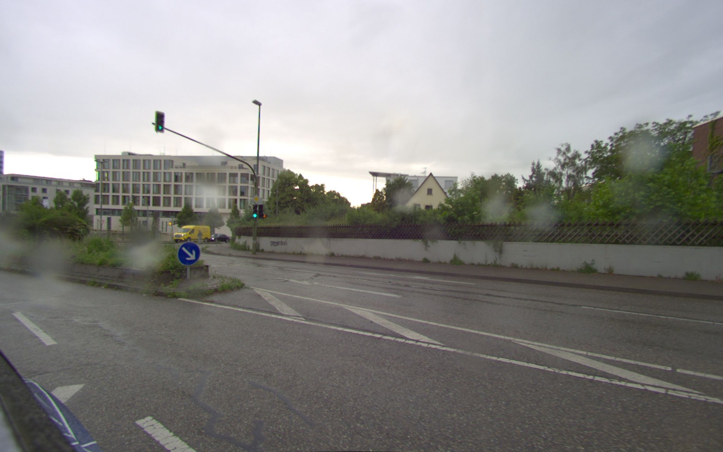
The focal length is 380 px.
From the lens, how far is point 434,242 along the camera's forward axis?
1621 cm

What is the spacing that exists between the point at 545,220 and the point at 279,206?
1852 inches

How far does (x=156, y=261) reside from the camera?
377 inches

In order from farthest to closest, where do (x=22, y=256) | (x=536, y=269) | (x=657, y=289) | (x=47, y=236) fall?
(x=47, y=236) → (x=22, y=256) → (x=536, y=269) → (x=657, y=289)

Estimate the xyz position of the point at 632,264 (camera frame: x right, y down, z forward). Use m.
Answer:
(8.46, 1.19, 11.48)

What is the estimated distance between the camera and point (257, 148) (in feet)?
85.2

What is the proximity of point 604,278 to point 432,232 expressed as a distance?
671 cm

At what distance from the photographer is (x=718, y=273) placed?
1020 cm

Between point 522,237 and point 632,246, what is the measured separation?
331 cm

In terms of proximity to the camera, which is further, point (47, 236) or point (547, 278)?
point (47, 236)

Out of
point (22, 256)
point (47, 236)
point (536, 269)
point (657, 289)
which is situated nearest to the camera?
point (657, 289)

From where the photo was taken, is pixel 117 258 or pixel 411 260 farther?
pixel 411 260

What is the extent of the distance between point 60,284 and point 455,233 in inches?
532

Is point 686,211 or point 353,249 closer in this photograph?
point 686,211

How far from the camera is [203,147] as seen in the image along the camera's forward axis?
20640 millimetres

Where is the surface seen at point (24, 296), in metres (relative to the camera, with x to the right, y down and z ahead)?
(-7.75, 1.62, 8.79)

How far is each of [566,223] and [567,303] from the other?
3.31 metres

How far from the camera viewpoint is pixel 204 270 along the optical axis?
10.0 metres

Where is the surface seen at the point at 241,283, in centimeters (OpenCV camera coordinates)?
(-289, 146, 952)

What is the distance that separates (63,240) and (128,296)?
945 cm

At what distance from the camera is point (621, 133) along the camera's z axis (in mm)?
43806

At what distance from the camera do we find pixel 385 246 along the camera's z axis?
18.1 meters

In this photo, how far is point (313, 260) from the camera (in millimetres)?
19489
